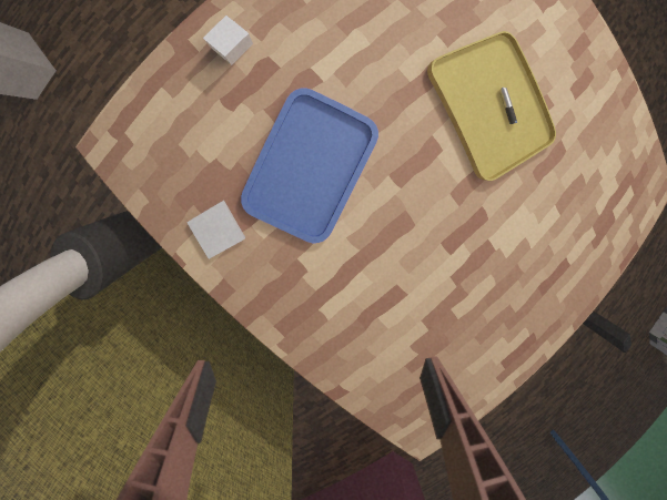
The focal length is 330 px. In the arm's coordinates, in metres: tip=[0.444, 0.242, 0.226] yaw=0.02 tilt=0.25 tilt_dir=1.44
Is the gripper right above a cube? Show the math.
Cube: at (229, 40)
Spot straight below the gripper: (306, 231)
Offset right in the image ≈ -0.073 m
Offset up in the image ≈ 0.201 m
Image right, in the arm's axes = (cos(yaw), sin(yaw)) = (cos(0.02), sin(0.02)) = (1.000, 0.020)
Image up, in the arm's axes = (-sin(yaw), cos(yaw)) = (-0.020, 1.000)
Move = offset right × image right + offset up × image up = -0.073 × (1.000, 0.020) + 0.201 × (-0.020, 1.000) = (-0.077, 0.200) m
Target = tip + move = (0.444, 0.242) + (-0.077, 0.200) = (0.367, 0.442) m
Length of the move = √((-0.077)² + 0.200²) = 0.214 m
Lined up (within 0.02 m)? 0.214 ≥ 0.02, so no
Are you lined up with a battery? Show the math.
Battery: at (508, 105)
Spot straight below the gripper: (306, 231)
Offset right in the image ≈ 0.238 m
Offset up in the image ≈ 0.147 m
Image right, in the arm's axes = (cos(yaw), sin(yaw)) = (cos(0.02), sin(0.02)) = (1.000, 0.020)
Image up, in the arm's axes = (-sin(yaw), cos(yaw)) = (-0.020, 1.000)
Move = offset right × image right + offset up × image up = 0.238 × (1.000, 0.020) + 0.147 × (-0.020, 1.000) = (0.235, 0.152) m
Target = tip + move = (0.444, 0.242) + (0.235, 0.152) = (0.679, 0.394) m
Length of the move = √(0.235² + 0.152²) = 0.280 m
Lined up (within 0.02 m)? 0.280 ≥ 0.02, so no
